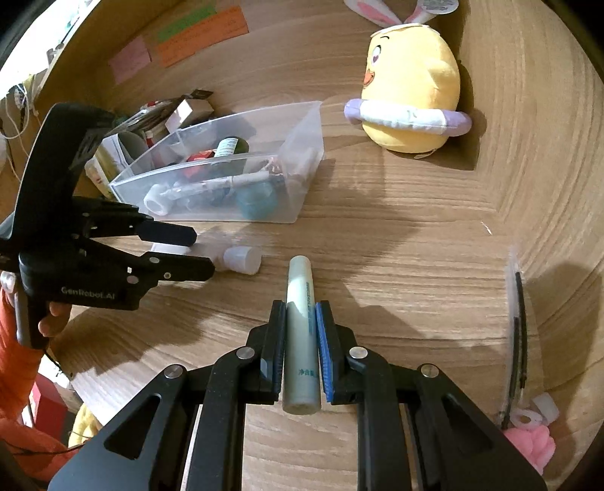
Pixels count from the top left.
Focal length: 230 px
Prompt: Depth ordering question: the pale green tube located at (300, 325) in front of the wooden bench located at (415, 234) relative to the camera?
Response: Yes

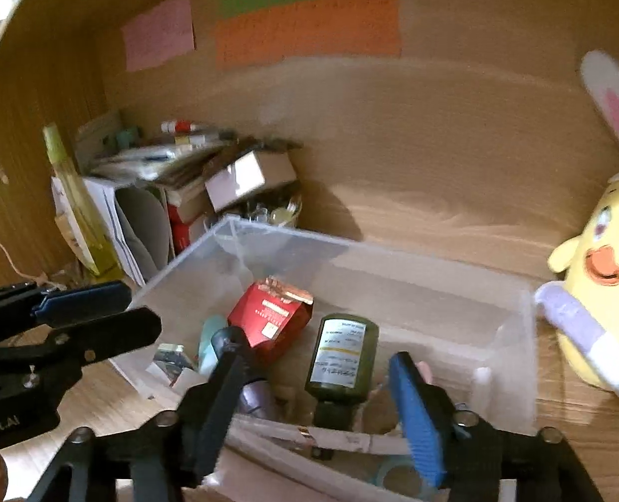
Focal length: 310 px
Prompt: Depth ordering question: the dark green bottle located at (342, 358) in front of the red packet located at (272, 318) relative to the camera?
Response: Yes

